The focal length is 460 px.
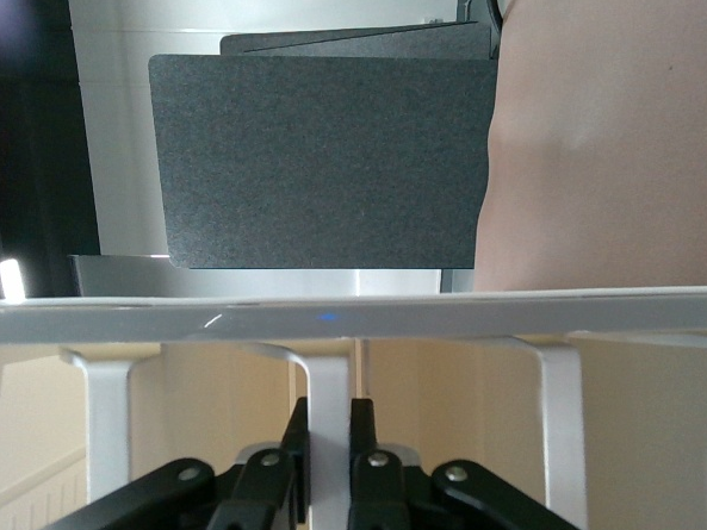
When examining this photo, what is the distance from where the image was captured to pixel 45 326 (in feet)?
0.42

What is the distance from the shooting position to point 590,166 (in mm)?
298

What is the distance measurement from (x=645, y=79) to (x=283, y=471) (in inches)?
10.34

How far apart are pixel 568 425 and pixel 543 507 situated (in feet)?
0.15

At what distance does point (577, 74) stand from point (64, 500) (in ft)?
1.27

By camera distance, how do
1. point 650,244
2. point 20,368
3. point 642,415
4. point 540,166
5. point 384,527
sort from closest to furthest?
point 384,527 → point 20,368 → point 642,415 → point 650,244 → point 540,166

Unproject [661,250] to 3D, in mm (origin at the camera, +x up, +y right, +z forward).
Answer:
(7, 155, 228)

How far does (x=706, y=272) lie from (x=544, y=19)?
27.0 cm

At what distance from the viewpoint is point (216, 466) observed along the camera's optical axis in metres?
0.16

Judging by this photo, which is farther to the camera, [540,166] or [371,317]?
[540,166]

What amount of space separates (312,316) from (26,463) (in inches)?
5.57

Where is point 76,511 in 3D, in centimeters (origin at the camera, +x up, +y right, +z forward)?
(-5.2, -5.8, 9.7)

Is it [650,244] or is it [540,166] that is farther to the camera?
[540,166]

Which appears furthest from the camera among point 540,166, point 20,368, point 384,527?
point 540,166

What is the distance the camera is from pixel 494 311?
0.13 meters

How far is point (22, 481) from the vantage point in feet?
0.58

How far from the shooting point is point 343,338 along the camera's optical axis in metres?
0.13

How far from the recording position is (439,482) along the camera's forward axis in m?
0.11

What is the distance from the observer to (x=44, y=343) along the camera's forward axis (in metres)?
0.13

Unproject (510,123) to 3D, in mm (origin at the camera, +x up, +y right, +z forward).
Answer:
(140, 155, 450)

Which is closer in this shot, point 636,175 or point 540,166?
point 636,175

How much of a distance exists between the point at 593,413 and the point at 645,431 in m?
0.03

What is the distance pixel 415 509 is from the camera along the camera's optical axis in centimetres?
10.7
